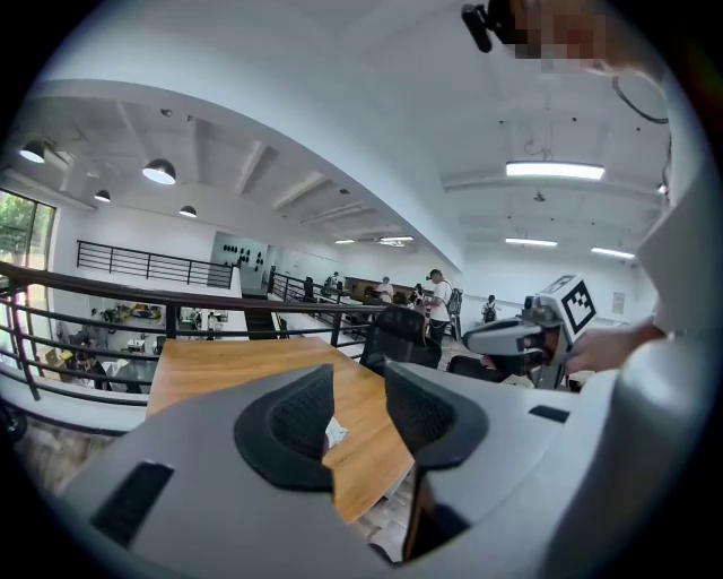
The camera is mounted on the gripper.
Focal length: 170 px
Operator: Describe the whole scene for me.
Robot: The camera looks over a grey gripper with black textured pads towards a wood-topped table next to a dark metal railing on an upper level, with a lower floor visible to the left. On the right, someone in white holds another handheld device with a black-and-white square marker on it. Further back there are black chairs and several people under white ceilings with strip lights and dome lamps.
Operator: Say the depth of the point at pixel [336, 433]. (Unit: millimeters)
Robot: 408
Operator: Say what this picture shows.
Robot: A fisheye view past a gripper's two dark jaws shows a wooden tabletop by a railing in a bright, white-walled indoor space with people in the background.
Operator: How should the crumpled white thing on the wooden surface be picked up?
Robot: Pinch it lightly from above with the jaws, since it looks thin and soft like paper or tissue.
